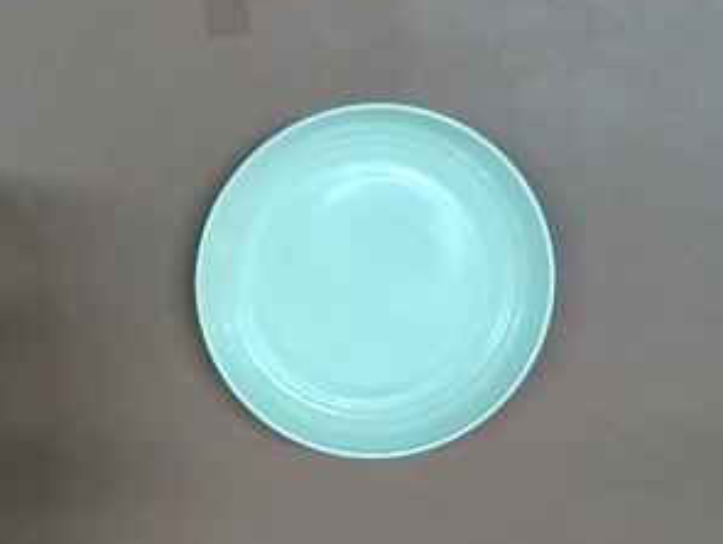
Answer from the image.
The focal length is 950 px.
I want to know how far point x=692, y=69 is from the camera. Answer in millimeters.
564 millimeters

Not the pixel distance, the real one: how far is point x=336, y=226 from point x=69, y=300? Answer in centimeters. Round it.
16 centimeters

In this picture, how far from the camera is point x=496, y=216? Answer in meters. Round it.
0.55 meters

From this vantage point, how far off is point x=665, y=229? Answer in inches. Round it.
23 inches

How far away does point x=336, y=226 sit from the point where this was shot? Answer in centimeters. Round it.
54 centimeters

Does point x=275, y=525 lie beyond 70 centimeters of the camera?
no

